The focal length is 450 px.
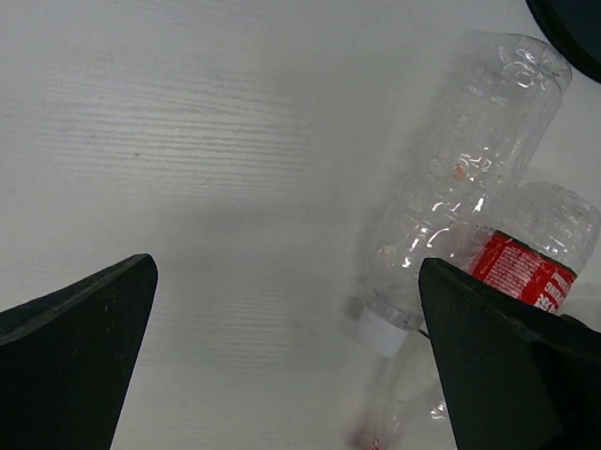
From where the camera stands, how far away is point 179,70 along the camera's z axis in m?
0.276

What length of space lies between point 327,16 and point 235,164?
11.3 cm

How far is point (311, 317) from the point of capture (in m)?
0.304

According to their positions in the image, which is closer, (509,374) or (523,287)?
(509,374)

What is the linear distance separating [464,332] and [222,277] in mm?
202

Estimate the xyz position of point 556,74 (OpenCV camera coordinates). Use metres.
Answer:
(0.170, -0.100, 0.291)

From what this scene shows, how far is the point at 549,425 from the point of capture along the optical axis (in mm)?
73

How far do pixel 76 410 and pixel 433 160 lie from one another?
267 millimetres

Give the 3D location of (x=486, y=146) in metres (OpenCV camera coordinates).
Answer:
(0.130, -0.055, 0.311)

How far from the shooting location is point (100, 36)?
26.6cm

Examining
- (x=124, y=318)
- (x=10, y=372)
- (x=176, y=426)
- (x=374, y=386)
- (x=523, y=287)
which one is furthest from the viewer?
(x=374, y=386)

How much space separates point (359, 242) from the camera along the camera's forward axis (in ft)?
1.003

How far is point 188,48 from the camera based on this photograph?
275 mm

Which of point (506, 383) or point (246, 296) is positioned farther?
point (246, 296)

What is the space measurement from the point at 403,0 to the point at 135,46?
0.580ft

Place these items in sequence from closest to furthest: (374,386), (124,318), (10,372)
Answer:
(10,372) < (124,318) < (374,386)

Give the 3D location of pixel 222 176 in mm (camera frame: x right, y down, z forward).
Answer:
(-49, -31, 286)

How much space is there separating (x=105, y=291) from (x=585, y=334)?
10.7cm

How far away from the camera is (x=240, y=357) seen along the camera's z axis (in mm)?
298

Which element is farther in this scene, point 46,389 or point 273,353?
point 273,353

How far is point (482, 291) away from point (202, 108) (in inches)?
8.66

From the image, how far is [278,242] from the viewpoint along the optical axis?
0.970ft

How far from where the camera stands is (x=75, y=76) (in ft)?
0.871
